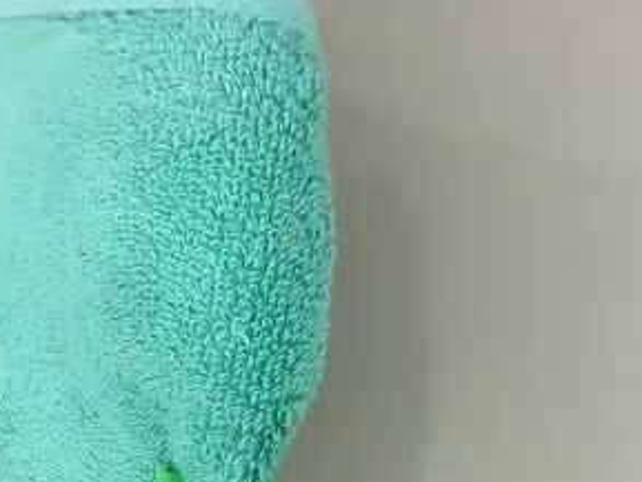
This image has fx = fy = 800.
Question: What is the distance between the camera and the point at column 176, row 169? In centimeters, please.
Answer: Estimated at 13.8 centimeters.

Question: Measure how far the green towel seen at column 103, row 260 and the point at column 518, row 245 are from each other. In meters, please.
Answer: Straight line: 0.118 meters.

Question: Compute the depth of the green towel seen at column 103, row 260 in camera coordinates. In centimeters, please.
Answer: Around 14.4 centimeters.

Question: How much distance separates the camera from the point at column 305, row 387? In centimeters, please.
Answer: Roughly 13.9 centimeters.

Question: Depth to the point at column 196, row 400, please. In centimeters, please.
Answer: About 13.7 centimeters.

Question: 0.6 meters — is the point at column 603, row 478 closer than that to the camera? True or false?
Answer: True.

